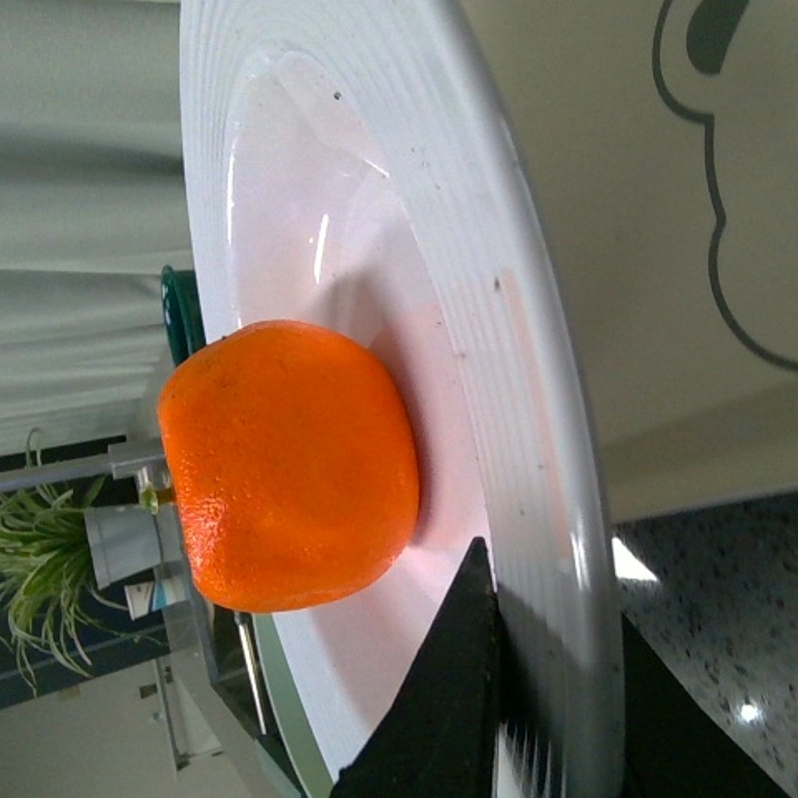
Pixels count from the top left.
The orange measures 5.4 cm across.
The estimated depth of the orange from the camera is 14.2 cm.
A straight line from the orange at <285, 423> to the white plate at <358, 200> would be 5.8 cm long.
